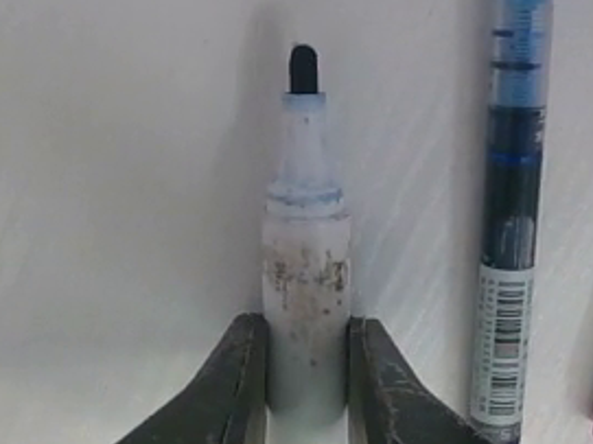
viewer distance to the point at x=311, y=278: 13.5 centimeters.
farther target (the point at x=346, y=256, the point at x=143, y=440): The point at x=346, y=256.
the point at x=388, y=263 distance from the point at x=163, y=147: 4.4 centimeters.
the point at x=532, y=176 range from camera: 14.2 centimeters.
d(the point at x=346, y=256, the point at x=143, y=440): 5.6 centimeters.
3D dist the point at x=311, y=278 to the point at x=532, y=176: 4.1 centimeters.
depth of the point at x=510, y=407: 15.2 centimeters.
depth to the point at x=163, y=147: 14.2 centimeters.
